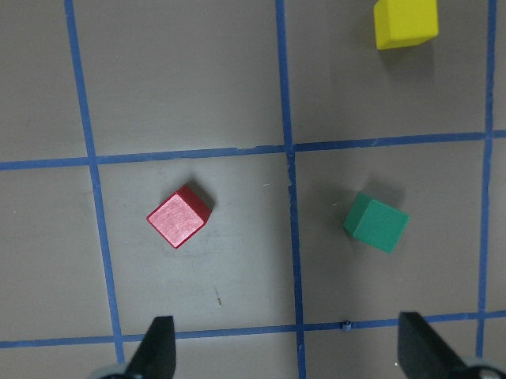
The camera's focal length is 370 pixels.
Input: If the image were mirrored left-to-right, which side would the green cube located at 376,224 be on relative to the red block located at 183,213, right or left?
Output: left
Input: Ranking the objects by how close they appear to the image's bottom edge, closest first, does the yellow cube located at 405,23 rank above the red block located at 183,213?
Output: no
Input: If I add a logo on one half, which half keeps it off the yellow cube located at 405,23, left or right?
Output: left
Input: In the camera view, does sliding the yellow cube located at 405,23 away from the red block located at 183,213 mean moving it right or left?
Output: right
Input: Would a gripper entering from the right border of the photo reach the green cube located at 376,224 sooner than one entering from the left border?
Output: yes
